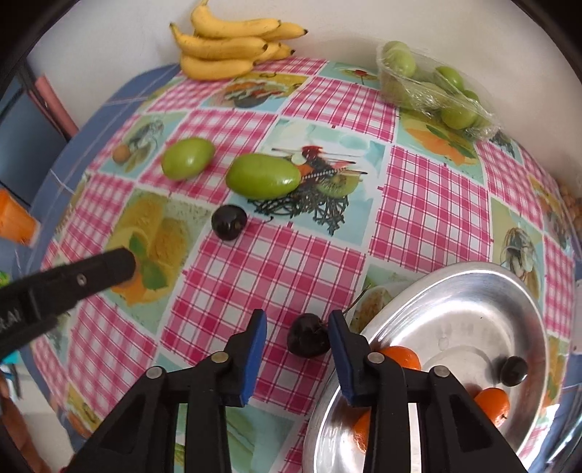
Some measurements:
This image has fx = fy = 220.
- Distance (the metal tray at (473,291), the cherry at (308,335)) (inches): 5
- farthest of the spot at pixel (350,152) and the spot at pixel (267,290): spot at pixel (350,152)
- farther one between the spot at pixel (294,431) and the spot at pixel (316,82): spot at pixel (316,82)
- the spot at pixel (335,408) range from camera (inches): 4
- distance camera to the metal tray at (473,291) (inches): 5
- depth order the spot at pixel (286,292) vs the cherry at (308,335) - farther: spot at pixel (286,292)
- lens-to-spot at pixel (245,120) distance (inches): 8
